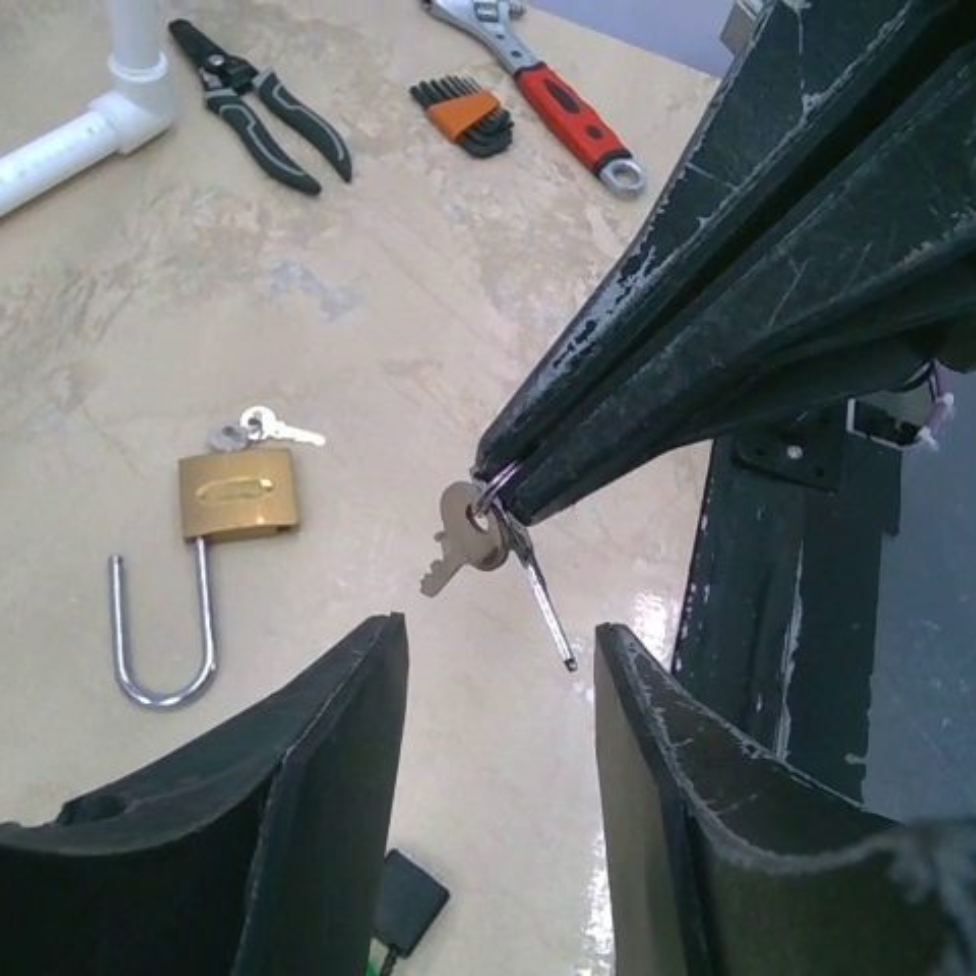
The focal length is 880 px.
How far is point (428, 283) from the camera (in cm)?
55.3
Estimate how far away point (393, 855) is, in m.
0.38
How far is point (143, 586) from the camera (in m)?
0.43
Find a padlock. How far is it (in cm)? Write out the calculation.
Location: (234, 486)
Endpoints: (182, 501), (293, 487)
Size in the image = √((293 − 182)² + (501 − 487)²) = 112 px
Physical size ≈ 5.5 cm
Depth = focal length × physical size / size in the image = 880 × 5.5 / 112 = 43.2 cm
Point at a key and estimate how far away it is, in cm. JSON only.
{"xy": [474, 543], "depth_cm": 13.6}
